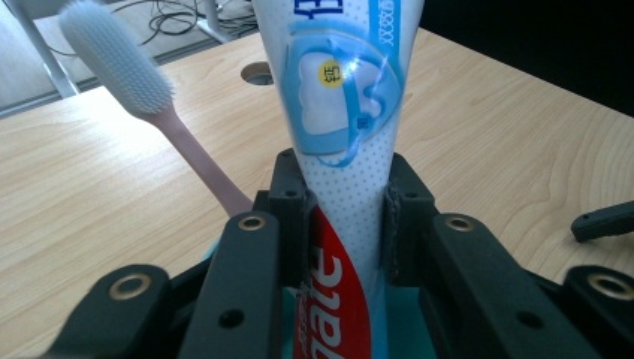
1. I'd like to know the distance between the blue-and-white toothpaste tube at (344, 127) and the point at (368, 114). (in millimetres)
7 mm
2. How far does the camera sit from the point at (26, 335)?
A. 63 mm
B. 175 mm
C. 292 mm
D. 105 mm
B.
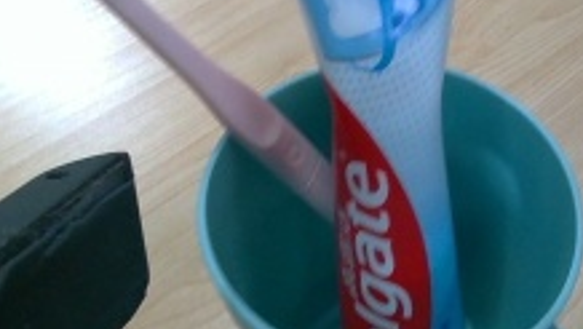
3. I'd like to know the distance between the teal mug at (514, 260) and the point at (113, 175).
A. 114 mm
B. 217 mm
A.
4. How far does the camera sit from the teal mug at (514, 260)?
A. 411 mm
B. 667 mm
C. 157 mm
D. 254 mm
C.
